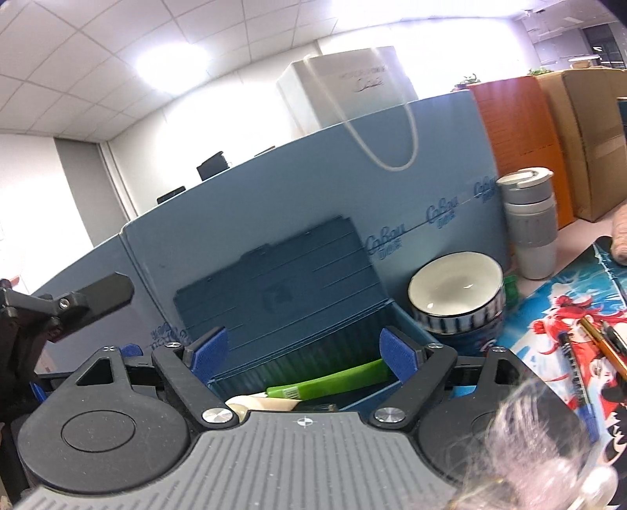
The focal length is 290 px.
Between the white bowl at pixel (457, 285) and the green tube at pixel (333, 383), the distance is 16.9 centimetres.
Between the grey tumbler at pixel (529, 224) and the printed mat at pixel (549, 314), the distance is 11.7 centimetres.
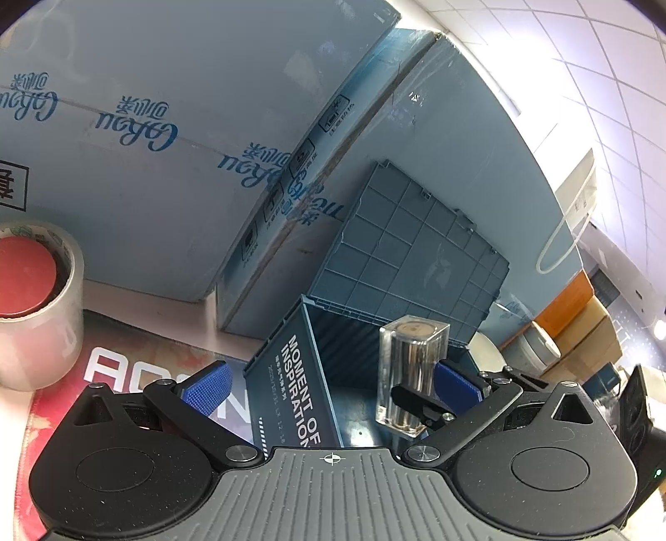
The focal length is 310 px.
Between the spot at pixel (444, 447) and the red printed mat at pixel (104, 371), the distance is 20.2 centimetres.
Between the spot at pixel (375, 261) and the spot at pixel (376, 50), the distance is 13.9 centimetres.
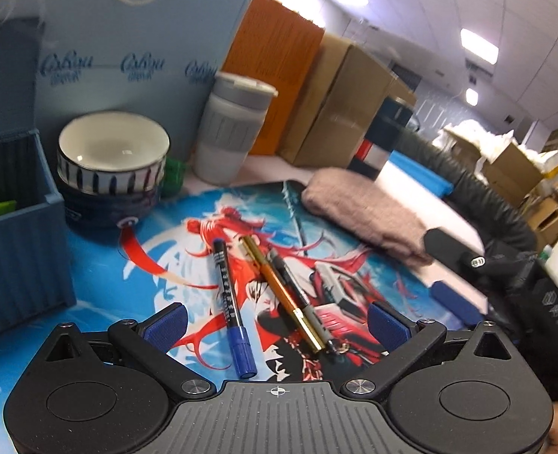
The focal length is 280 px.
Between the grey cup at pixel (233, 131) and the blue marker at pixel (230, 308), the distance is 21.6 centimetres.
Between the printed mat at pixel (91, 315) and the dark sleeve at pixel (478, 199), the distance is 160.0 centimetres.
